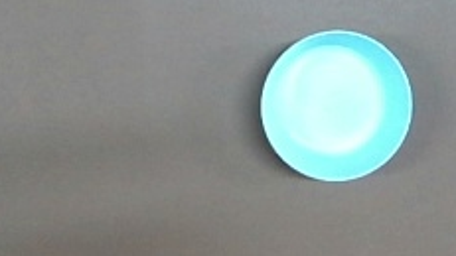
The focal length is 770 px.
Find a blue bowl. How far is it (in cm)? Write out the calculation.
Location: (336, 109)
Opposite edges: (263, 130), (409, 82)
Span in pixels = √((409 − 263)² + (130 − 82)²) = 154 px
Physical span ≈ 12.5 cm
Depth = focal length × physical span / span in pixels = 770 × 12.5 / 154 = 62.5 cm
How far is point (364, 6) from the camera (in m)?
0.641
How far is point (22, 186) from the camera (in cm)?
65.2
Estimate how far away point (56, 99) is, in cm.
64.3
